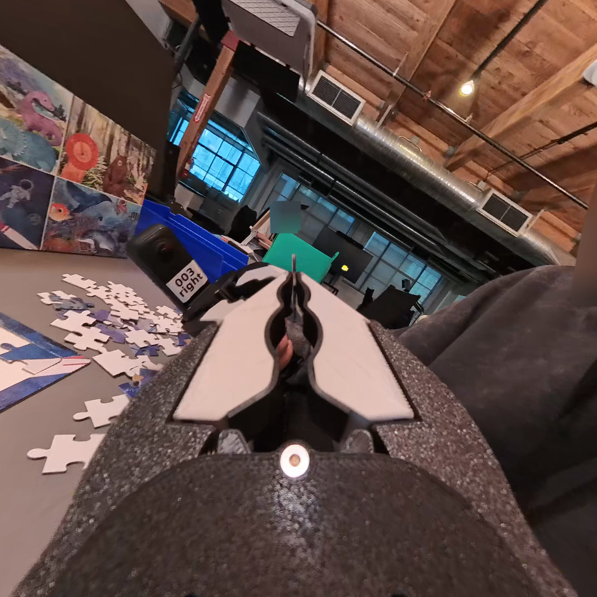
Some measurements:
[request] Give me the depth of the point at (101, 17). Use a full sentence.
[reply] The depth of the point at (101, 17) is 0.39 m.
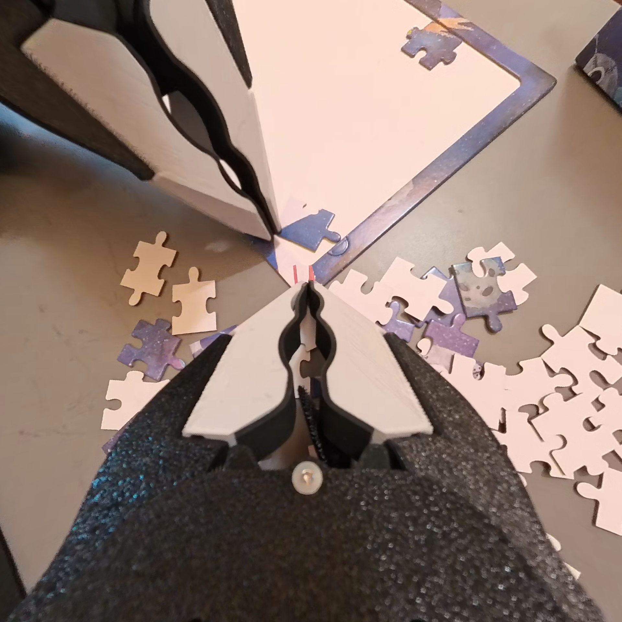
[request] Give me the depth of the point at (232, 28). Use a full sentence.
[reply] The depth of the point at (232, 28) is 0.10 m.
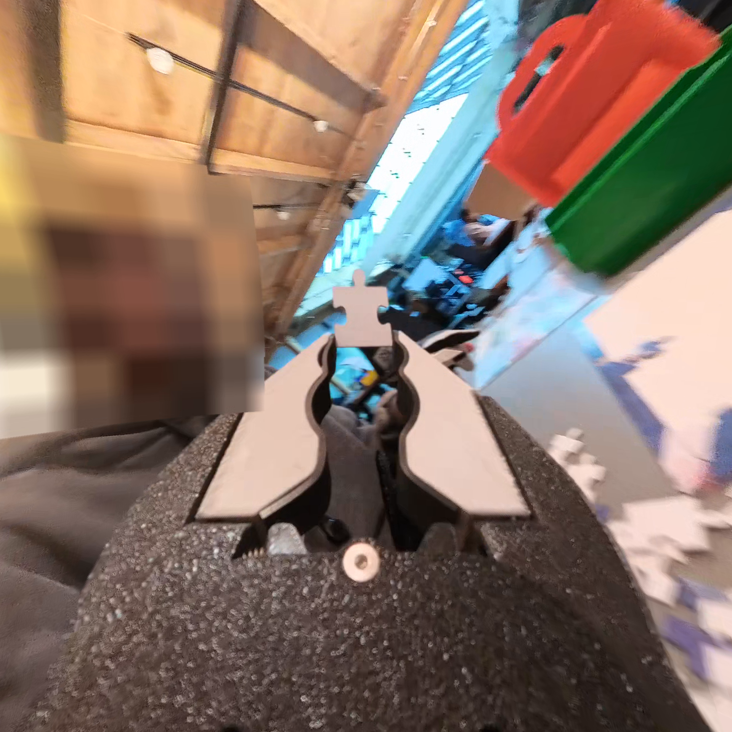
[request] Give me the depth of the point at (633, 182). Use a full sentence.
[reply] The depth of the point at (633, 182) is 0.35 m.
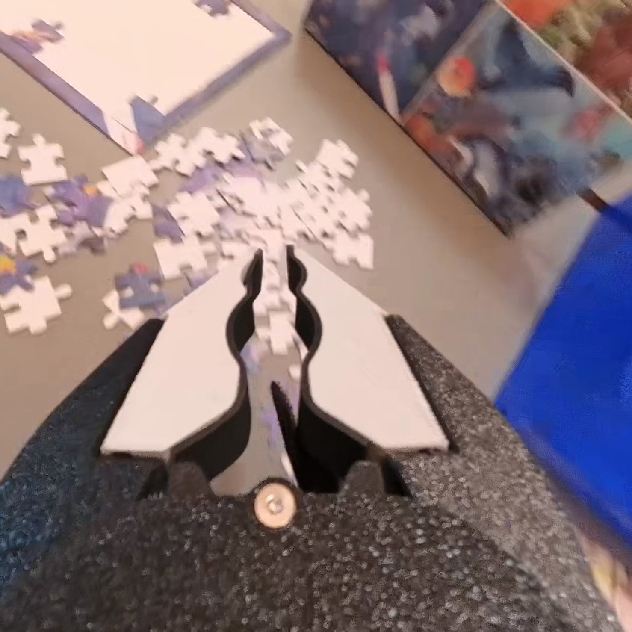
[request] Give me the depth of the point at (136, 408). Use a full sentence.
[reply] The depth of the point at (136, 408) is 0.07 m.
